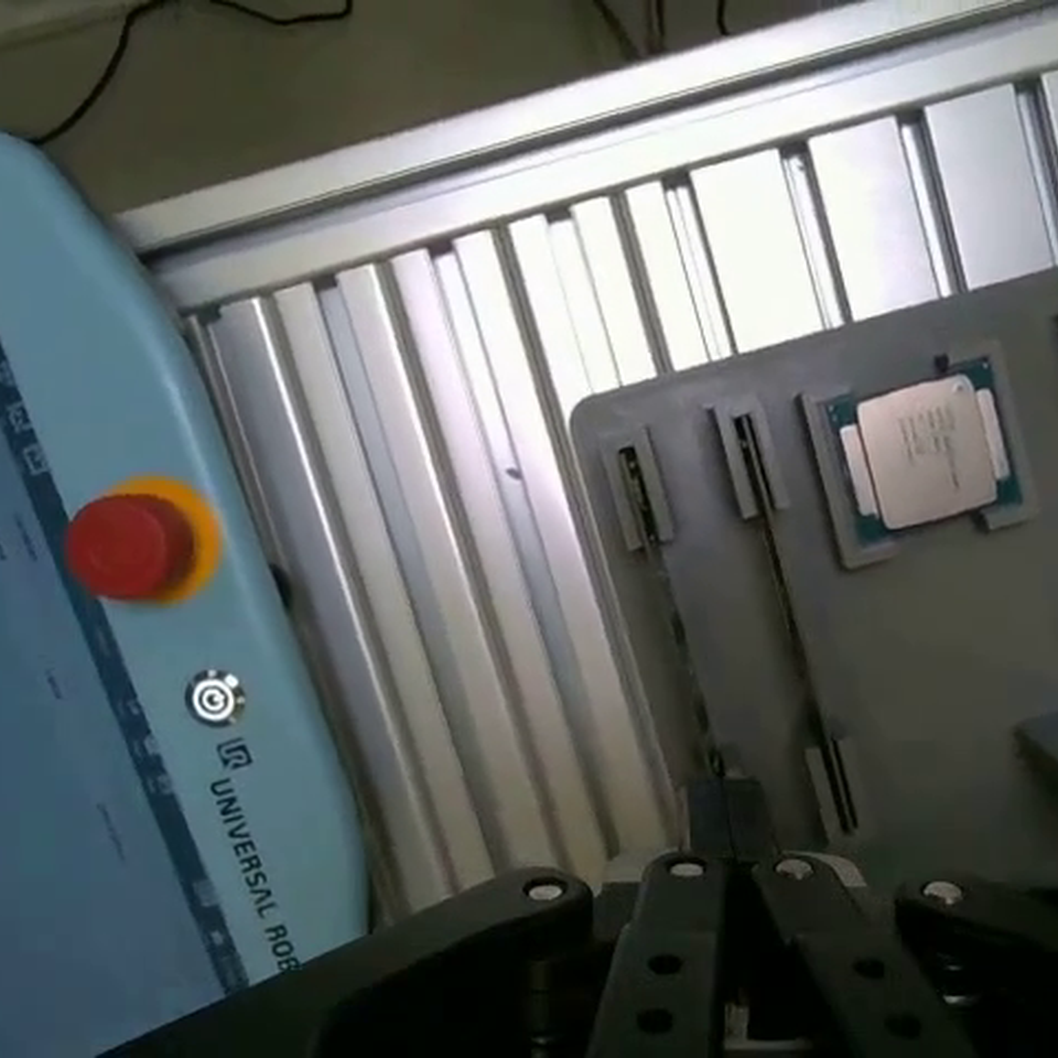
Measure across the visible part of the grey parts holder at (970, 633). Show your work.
Real size ≈ 19.4 cm
Opposite edges: (870, 320), (1016, 872)
Apparent size = √((1016 - 870)² + (872 - 320)²) = 571 px
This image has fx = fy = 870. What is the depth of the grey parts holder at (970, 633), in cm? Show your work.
Depth = focal length × real size / apparent size = 870 × 19.4 / 571 = 29.6 cm
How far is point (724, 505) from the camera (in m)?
0.285
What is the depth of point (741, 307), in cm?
28.6
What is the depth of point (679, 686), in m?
0.292
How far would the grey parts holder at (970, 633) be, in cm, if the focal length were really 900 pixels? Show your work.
Depth = focal length × real size / apparent size = 900 × 19.4 / 571 = 30.6 cm
